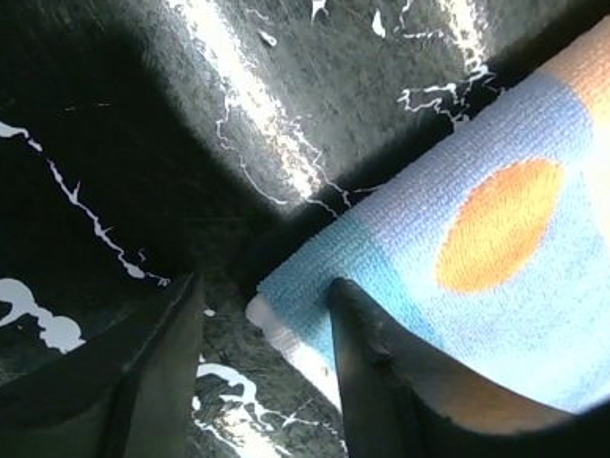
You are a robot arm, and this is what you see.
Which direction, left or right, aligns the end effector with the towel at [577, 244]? right
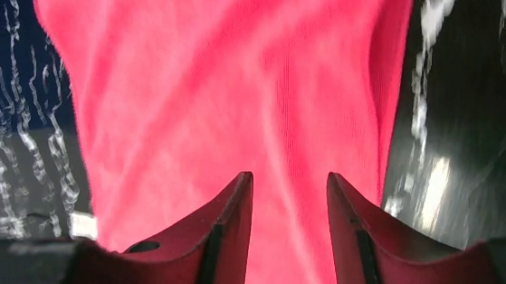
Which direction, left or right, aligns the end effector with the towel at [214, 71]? left
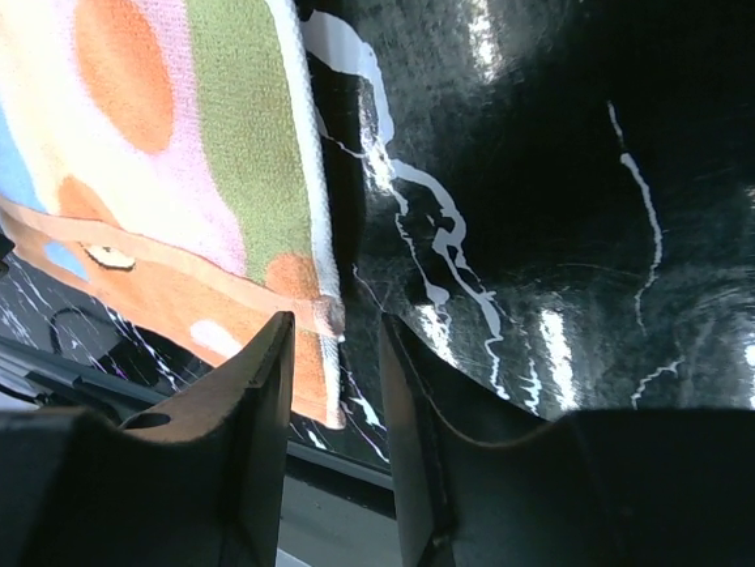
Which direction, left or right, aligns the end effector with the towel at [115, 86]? left
